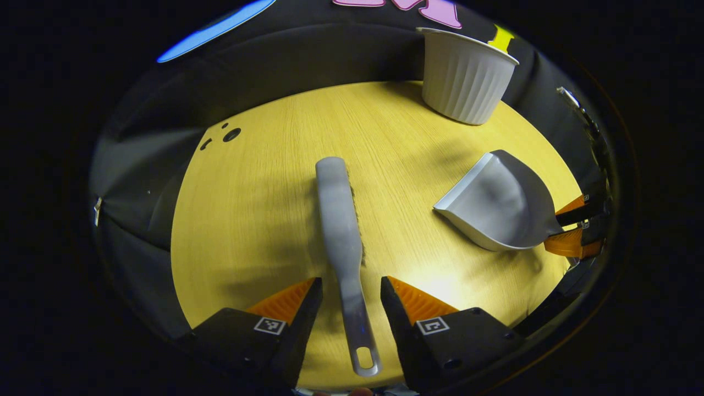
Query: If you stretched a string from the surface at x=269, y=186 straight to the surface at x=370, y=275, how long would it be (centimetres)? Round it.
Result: 20 centimetres.
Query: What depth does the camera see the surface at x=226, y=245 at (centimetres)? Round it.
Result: 20 centimetres.
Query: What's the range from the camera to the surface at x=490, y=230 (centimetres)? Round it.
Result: 19 centimetres.
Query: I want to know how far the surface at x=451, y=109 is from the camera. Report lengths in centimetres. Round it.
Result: 28 centimetres.
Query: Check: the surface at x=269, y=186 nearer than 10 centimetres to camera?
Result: No.
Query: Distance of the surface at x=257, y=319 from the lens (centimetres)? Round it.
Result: 6 centimetres.
